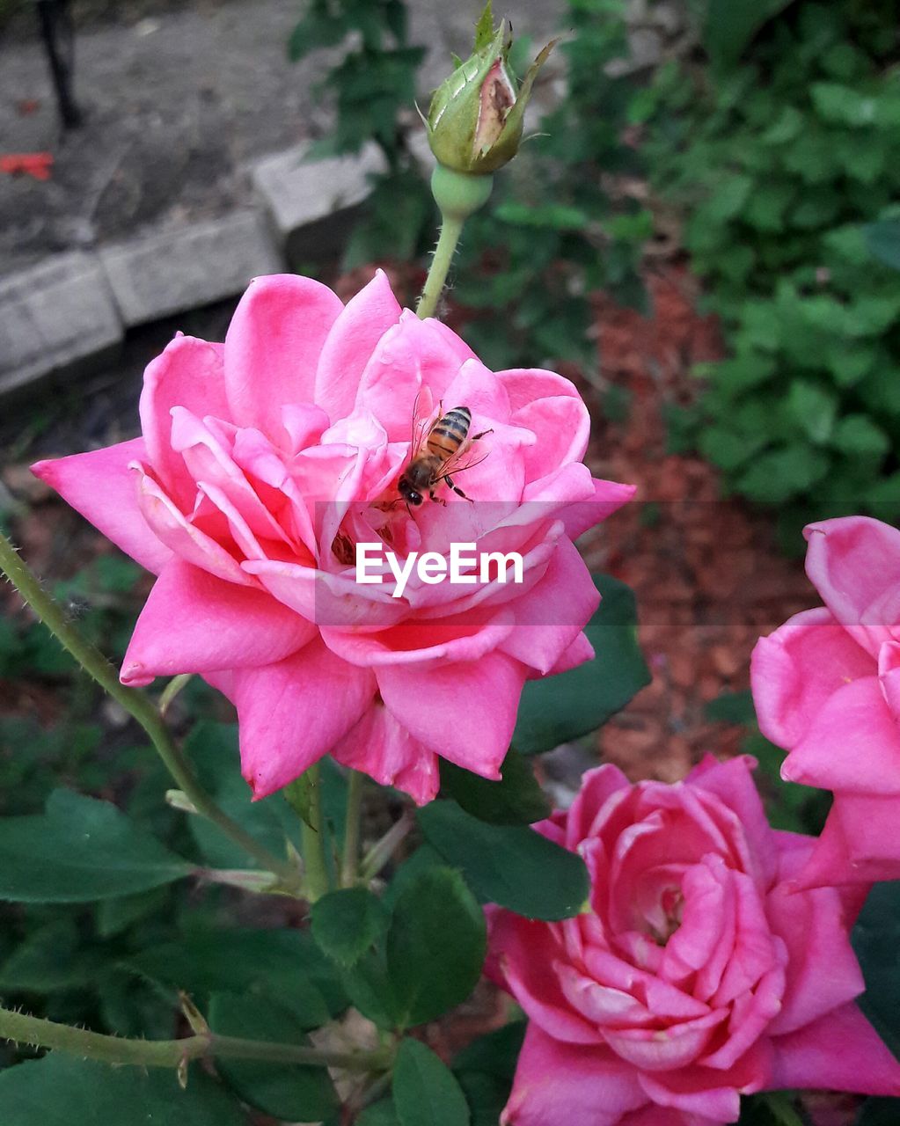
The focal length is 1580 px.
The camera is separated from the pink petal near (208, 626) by 189 mm.
